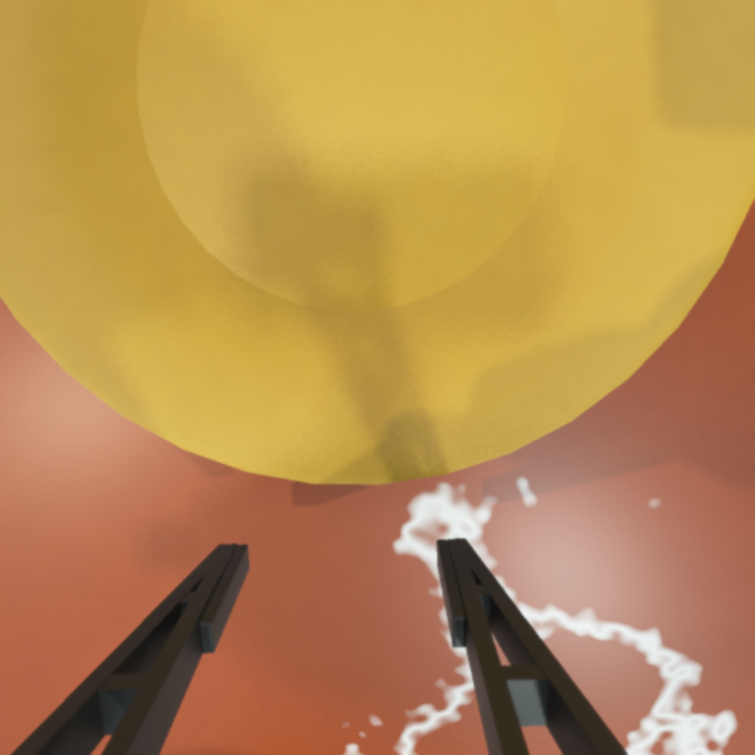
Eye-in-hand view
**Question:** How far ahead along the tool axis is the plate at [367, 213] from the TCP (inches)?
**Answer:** 0.7 inches from the fingertips.

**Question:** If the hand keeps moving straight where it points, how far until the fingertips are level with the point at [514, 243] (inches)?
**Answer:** Approximately 0.7 inches.

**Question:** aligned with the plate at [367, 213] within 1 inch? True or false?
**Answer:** False.

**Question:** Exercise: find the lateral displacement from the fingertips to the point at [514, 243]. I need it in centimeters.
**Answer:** 4.0 centimeters to the right, more or less.

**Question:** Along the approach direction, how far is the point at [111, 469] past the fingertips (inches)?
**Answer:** Around 0.9 inches to go.

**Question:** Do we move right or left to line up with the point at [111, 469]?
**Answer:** left

